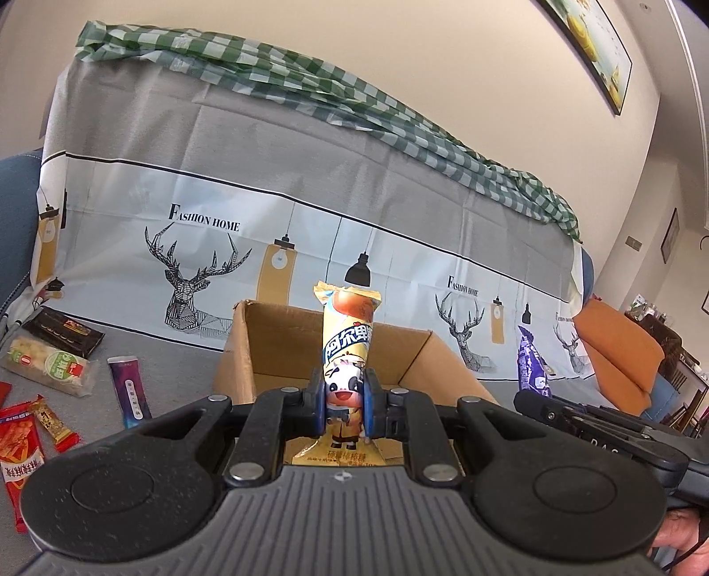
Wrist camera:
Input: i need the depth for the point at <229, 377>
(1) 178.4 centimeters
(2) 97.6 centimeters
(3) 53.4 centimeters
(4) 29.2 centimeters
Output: (4)
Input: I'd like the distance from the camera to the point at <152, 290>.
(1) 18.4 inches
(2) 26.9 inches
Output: (1)
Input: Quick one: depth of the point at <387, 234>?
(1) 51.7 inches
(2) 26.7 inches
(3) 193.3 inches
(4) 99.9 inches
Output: (2)
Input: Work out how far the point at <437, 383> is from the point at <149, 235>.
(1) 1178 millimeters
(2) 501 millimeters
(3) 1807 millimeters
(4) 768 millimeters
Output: (2)
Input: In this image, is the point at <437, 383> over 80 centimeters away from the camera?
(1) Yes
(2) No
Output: (2)
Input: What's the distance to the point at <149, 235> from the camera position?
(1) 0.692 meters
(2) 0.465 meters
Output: (2)
